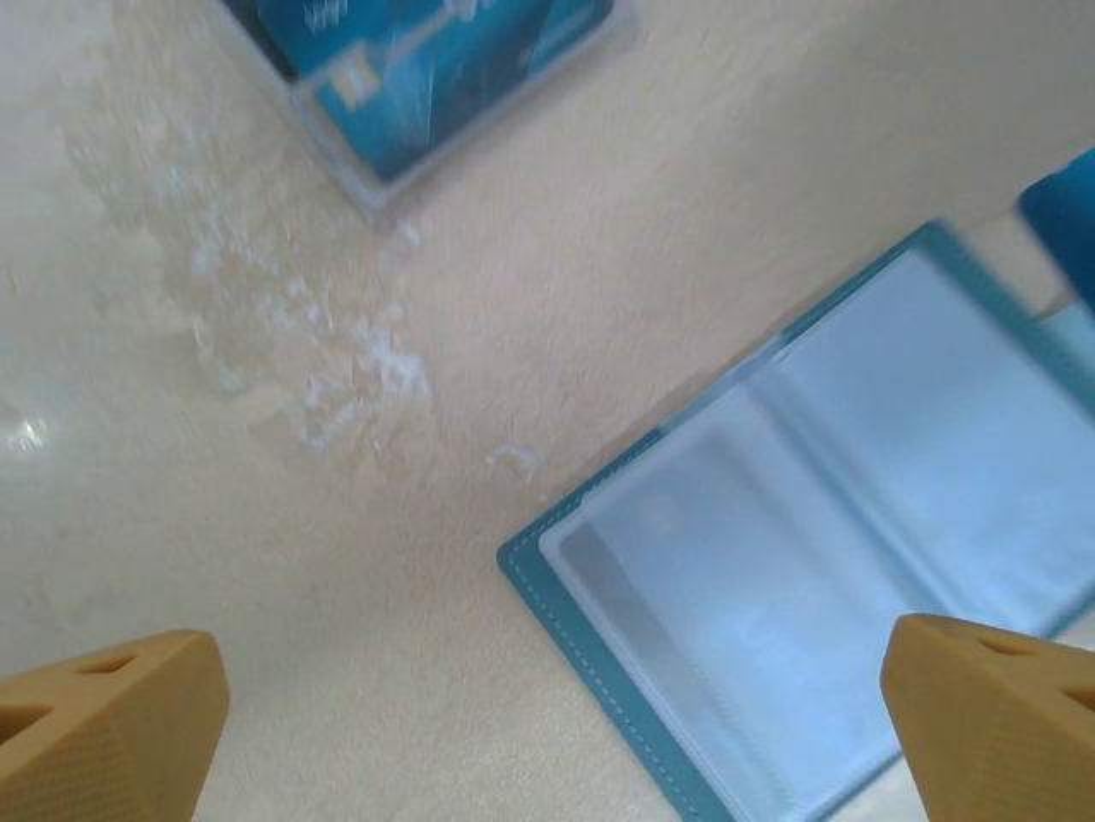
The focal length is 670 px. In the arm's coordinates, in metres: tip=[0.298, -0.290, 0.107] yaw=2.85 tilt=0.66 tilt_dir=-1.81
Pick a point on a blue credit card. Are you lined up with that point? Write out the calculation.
Blue credit card: pixel (413, 69)
Spot straight below the gripper: (560, 600)
Gap right in the image ≈ -0.040 m
Gap up in the image ≈ 0.143 m
Image right, in the arm's axes = (cos(yaw), sin(yaw)) = (cos(2.85), sin(2.85)) = (-0.958, 0.287)
Image up, in the arm's axes = (-sin(yaw), cos(yaw)) = (-0.287, -0.958)
Move = gap right × image right + gap up × image up = -0.040 × (-0.958, 0.287) + 0.143 × (-0.287, -0.958) = (-0.003, -0.148) m
Goal = tip + move = (0.298, -0.290) + (-0.003, -0.148) = (0.295, -0.438) m
Length of the move = √((-0.003)² + (-0.148)²) = 0.148 m
Lined up (within 0.02 m)? 0.148 ≥ 0.02, so no
